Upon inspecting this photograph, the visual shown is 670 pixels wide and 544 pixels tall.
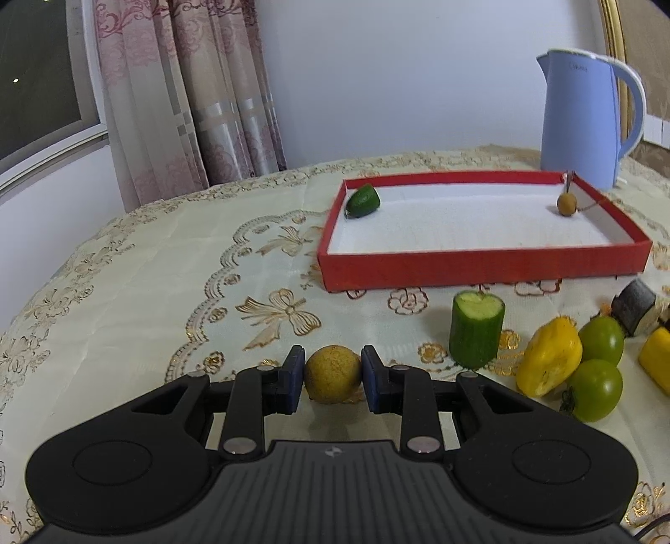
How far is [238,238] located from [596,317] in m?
0.37

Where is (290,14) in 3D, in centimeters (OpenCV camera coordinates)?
(-16.6, -104.0, 90.5)

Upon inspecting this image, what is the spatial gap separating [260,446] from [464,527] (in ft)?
0.15

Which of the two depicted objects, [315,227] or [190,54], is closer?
[315,227]

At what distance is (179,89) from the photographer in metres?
0.68

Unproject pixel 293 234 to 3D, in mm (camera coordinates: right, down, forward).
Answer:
(-44, -48, 349)

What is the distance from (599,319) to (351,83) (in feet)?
3.85

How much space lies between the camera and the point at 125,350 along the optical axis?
0.748 feet

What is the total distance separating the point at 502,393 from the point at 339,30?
4.154 ft

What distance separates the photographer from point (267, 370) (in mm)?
103

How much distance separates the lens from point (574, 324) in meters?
0.17

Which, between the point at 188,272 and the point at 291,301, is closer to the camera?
the point at 291,301

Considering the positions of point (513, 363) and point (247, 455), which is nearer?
point (247, 455)

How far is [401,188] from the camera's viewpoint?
37.4 centimetres

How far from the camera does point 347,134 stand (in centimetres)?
114.9

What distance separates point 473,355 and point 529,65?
115.1 cm

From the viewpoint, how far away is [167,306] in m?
0.27

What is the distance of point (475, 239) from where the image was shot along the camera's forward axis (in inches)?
11.10

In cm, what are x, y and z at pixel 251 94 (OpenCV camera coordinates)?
(-28.9, -65.5, 95.9)

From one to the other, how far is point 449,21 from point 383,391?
120.3 centimetres

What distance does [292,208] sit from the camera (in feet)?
1.36

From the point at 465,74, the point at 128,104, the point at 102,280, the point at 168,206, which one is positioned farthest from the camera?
the point at 465,74

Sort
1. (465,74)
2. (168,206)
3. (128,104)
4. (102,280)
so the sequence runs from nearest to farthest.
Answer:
(102,280) < (168,206) < (128,104) < (465,74)
